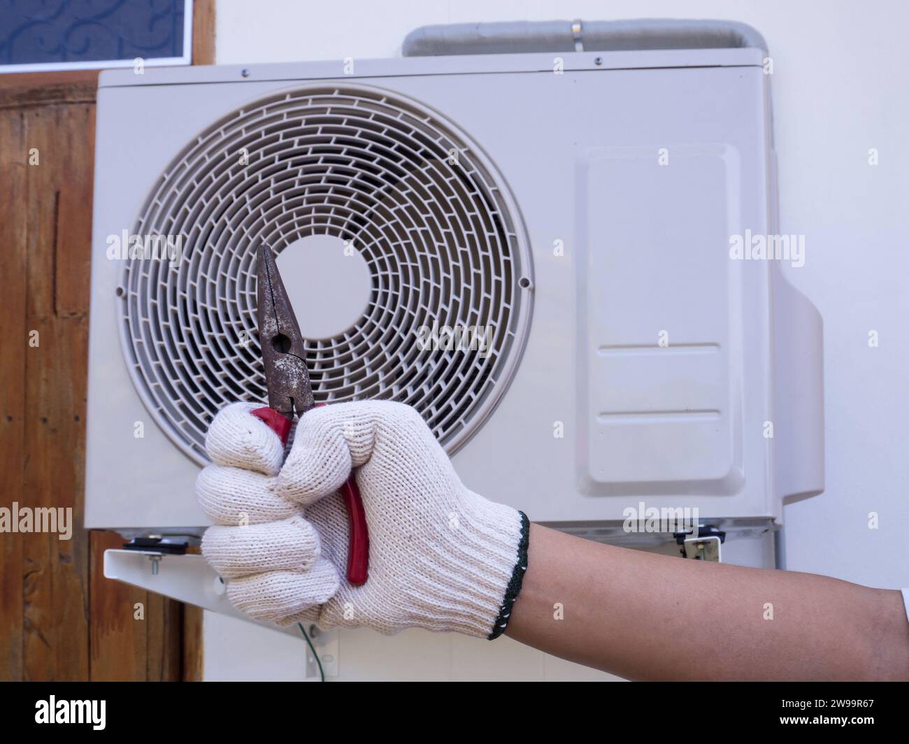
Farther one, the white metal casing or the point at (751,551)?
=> The more distant is the point at (751,551).
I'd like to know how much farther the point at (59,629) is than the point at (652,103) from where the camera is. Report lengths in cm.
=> by 41 cm
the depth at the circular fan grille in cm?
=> I'd say 141 cm.
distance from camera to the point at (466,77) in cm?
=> Depth: 144 cm.
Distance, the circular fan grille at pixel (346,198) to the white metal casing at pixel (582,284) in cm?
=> I get 26 cm.
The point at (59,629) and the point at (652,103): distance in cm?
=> My estimate is 107 cm.
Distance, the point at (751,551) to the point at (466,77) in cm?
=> Roughly 72 cm.
